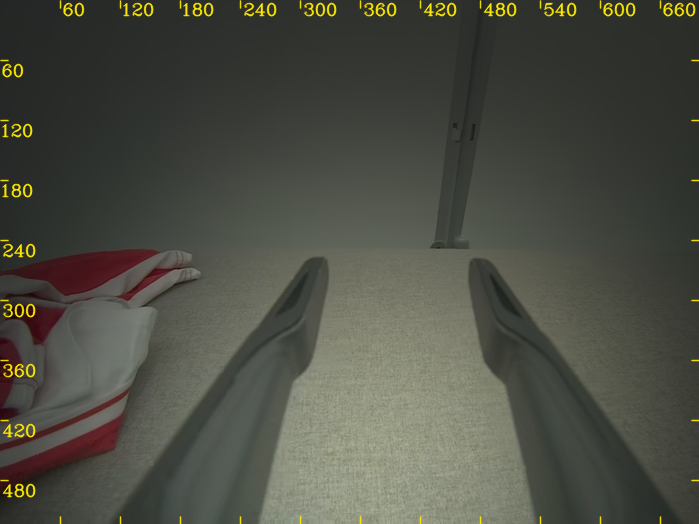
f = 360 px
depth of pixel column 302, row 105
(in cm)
Approximately 67.9 cm.
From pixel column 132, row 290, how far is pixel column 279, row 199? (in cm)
It comes to 42.3 cm.
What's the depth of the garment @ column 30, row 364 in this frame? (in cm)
The camera is 22.5 cm from the garment @ column 30, row 364.
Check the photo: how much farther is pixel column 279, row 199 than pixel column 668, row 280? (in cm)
Around 36.0 cm deeper.
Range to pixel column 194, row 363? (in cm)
Close to 29.6 cm.
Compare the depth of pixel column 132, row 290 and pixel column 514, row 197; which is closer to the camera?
Looks like pixel column 132, row 290.
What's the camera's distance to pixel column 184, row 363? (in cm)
29.7 cm.
